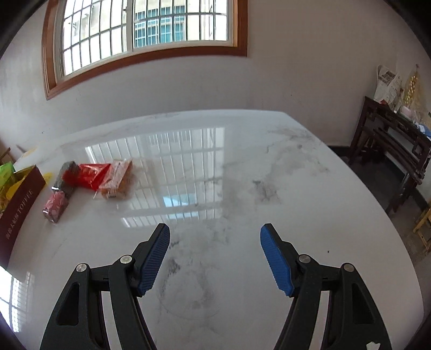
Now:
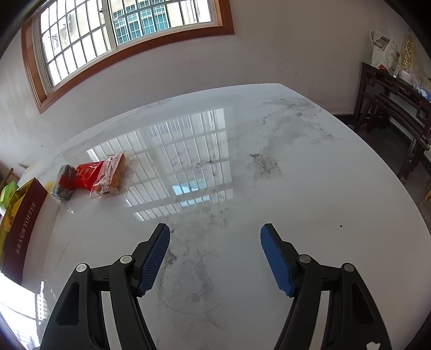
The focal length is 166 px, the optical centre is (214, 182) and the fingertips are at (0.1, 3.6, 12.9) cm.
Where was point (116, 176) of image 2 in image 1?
[122, 182]
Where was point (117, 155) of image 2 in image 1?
[125, 161]
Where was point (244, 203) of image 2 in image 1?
[245, 225]
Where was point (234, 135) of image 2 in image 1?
[239, 160]
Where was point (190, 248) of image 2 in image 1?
[194, 259]
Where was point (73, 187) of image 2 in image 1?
[75, 185]
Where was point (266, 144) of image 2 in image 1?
[268, 171]
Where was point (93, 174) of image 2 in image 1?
[98, 176]
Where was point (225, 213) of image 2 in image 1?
[227, 231]
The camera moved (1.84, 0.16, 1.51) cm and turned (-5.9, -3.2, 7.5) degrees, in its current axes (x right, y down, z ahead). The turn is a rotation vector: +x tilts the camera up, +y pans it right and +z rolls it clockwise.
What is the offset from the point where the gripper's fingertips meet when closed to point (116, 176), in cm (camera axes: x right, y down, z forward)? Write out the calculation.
Match in image 1: (122, 182)
Lens distortion: too large to triangulate
Estimated depth ≈ 19.5 cm
Right of the camera ≈ -13.2 cm
Down from the camera ≈ -0.8 cm
From the fingertips = (right, down, depth) - fingertips = (-13.2, -0.8, 19.5) - (0.1, 3.6, 12.9) = (-13.3, -4.4, 6.6) cm
Would the fingertips close on that exact spot? no
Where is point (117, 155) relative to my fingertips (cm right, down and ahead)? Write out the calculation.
Match in image 1: (125, 161)
Lens distortion: too large to triangulate
Estimated depth ≈ 22.0 cm
Right of the camera ≈ -14.9 cm
Down from the camera ≈ -4.2 cm
From the fingertips = (right, down, depth) - fingertips = (-14.9, -4.2, 22.0) - (0.1, 3.6, 12.9) = (-15.0, -7.8, 9.1) cm
Would the fingertips close on that exact spot? no
